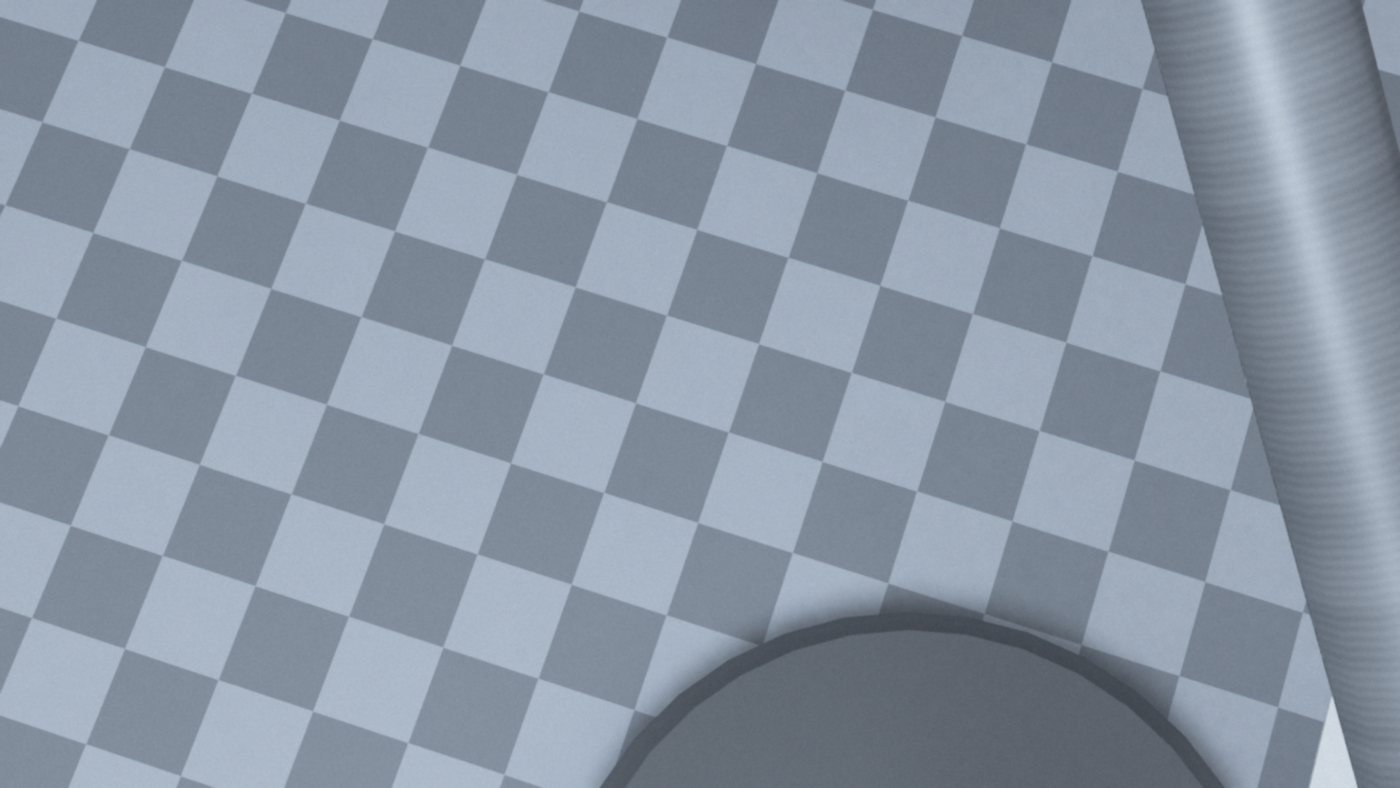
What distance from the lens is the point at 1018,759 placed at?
507 mm

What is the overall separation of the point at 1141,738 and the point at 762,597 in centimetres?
8.7

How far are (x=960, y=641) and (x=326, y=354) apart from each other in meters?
0.16

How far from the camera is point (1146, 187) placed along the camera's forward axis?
56.7cm

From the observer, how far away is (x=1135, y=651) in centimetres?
53.4

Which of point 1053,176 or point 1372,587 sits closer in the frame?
point 1372,587

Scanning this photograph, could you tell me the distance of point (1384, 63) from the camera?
57.6cm

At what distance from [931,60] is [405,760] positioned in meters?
0.20

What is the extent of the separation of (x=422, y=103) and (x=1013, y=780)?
0.21 meters

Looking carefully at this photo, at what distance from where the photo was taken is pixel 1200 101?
140mm

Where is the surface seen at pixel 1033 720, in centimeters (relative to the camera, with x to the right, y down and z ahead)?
(6.9, 6.8, 51.0)

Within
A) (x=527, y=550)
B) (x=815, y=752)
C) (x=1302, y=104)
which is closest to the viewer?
(x=1302, y=104)

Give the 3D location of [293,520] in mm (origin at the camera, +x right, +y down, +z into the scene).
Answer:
(-90, 28, 544)

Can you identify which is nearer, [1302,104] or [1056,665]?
[1302,104]

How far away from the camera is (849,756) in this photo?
508 mm

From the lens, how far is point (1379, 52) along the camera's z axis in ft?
1.89

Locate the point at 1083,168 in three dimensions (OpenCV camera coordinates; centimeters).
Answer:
(8.9, -5.2, 56.8)

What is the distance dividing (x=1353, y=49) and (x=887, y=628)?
0.38 meters

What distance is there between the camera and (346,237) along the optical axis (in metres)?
0.56

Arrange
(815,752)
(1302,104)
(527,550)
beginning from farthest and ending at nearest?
(527,550) > (815,752) > (1302,104)

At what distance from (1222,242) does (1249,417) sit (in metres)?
0.42

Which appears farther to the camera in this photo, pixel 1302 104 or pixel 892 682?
pixel 892 682

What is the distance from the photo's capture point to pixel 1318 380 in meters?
0.14
